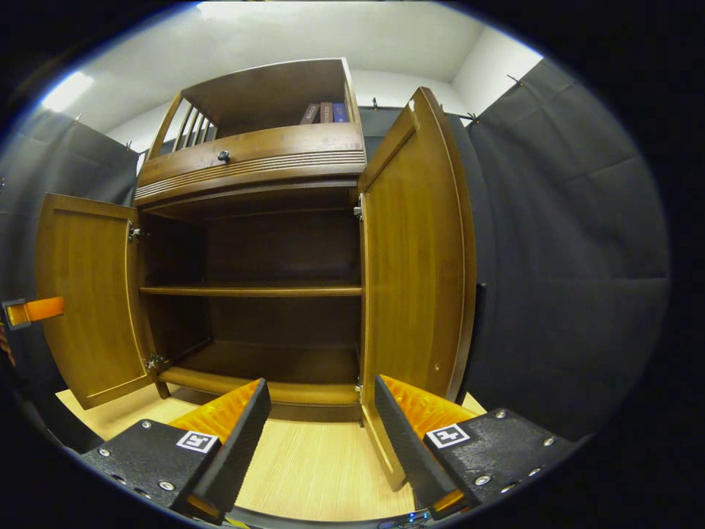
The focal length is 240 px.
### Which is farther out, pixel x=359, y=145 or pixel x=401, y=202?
Comparing how far pixel x=359, y=145 and pixel x=401, y=202 are from the camera, the farther is pixel x=359, y=145.

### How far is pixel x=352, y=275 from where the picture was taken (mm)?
The camera sees pixel x=352, y=275 at a depth of 753 millimeters.

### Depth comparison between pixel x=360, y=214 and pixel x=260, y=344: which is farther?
Of pixel x=360, y=214 and pixel x=260, y=344, the camera is farther from pixel x=260, y=344.

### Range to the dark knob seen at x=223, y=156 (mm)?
From the viewpoint of this photo, the dark knob seen at x=223, y=156 is 395 millimeters away.

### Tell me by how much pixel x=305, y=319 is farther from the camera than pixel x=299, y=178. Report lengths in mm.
Relative to the camera, pixel x=305, y=319 is deeper than pixel x=299, y=178 by 334 millimeters.

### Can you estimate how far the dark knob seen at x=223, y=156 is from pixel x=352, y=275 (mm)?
The 3D distance between pixel x=352, y=275 and the dark knob seen at x=223, y=156 comes to 540 millimeters.

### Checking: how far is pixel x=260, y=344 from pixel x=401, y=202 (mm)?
The straight-line distance between pixel x=260, y=344 and pixel x=401, y=202 is 761 millimeters.

